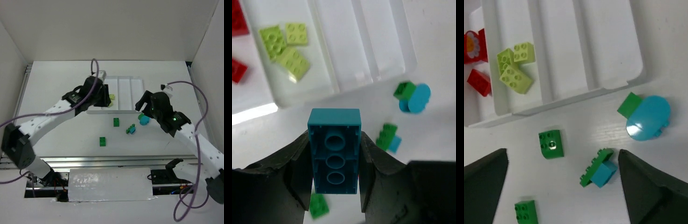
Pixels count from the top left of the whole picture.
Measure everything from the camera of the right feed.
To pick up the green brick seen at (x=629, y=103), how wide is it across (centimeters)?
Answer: 1.8 centimetres
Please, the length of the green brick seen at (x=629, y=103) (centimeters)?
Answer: 3.2 centimetres
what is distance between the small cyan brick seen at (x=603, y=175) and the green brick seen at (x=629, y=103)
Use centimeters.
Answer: 10.4 centimetres
